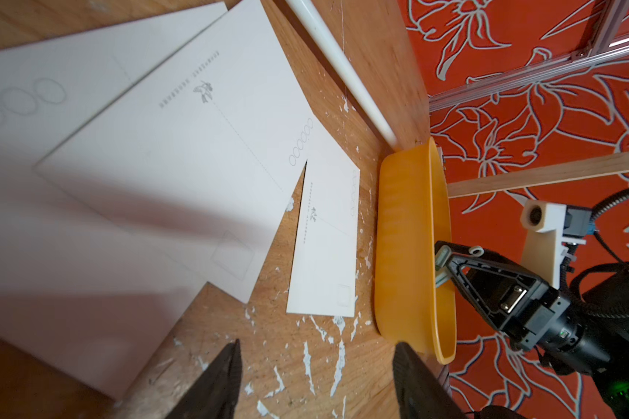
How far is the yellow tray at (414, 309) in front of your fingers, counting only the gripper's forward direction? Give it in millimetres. approx. 112 millimetres
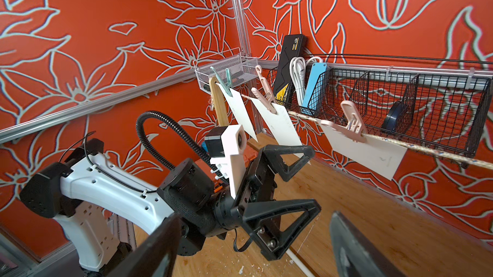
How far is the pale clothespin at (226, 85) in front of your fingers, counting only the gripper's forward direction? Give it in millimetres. approx. 327 millimetres
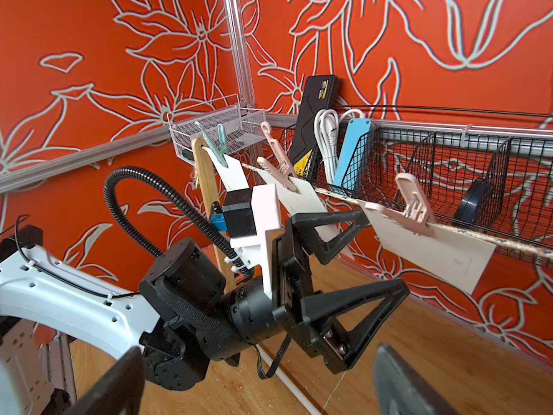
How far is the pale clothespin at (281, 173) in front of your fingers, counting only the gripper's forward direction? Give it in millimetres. approx. 221 millimetres
